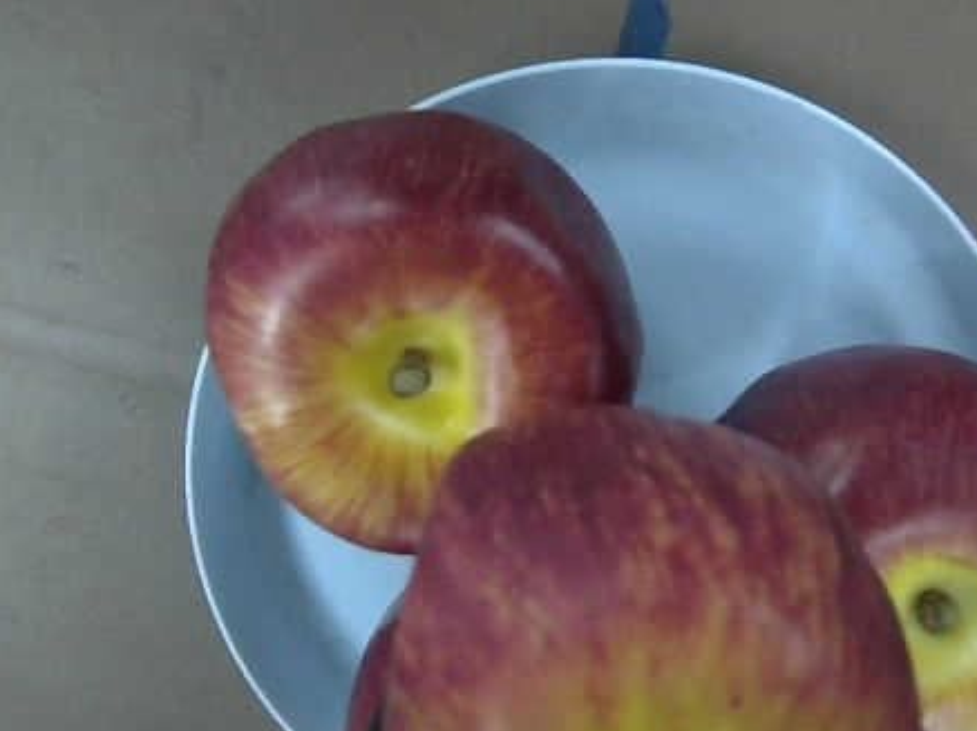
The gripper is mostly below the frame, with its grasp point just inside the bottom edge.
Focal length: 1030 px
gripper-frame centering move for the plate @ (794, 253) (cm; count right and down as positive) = 4.0, -6.7
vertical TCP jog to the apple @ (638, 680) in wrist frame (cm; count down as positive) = -2.9
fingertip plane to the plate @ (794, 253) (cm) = 7.2
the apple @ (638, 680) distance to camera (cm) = 10.0
